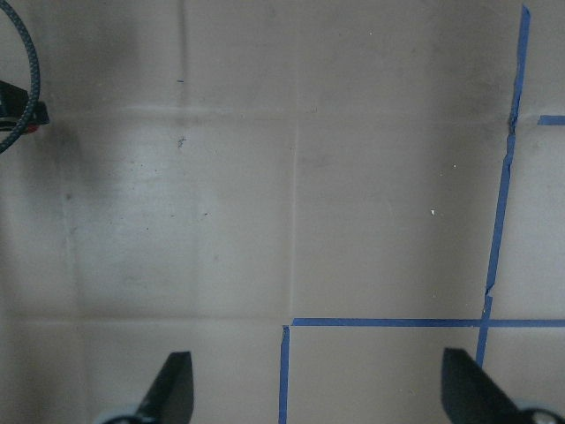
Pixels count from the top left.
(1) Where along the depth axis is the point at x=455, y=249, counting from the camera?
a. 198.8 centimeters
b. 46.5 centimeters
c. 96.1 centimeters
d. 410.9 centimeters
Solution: b.
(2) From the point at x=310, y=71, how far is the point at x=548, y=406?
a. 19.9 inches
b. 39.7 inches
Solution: a.
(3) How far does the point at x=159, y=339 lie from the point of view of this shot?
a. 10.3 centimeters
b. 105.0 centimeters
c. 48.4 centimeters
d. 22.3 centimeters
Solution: c.
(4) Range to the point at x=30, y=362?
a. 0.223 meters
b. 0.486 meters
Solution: b.
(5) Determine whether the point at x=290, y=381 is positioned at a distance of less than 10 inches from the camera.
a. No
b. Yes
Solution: a.
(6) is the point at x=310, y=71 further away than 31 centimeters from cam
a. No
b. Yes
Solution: b.
